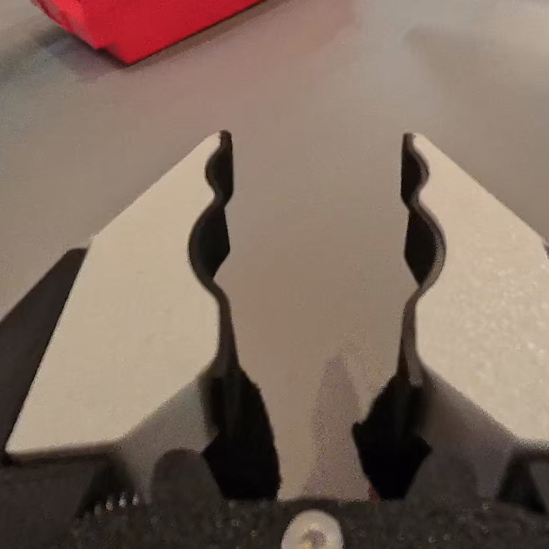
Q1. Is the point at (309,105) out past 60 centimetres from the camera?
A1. No.

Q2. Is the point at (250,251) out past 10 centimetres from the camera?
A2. Yes.

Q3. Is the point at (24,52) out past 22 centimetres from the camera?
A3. Yes.

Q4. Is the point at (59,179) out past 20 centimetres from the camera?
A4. Yes.

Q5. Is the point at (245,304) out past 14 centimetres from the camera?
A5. Yes.

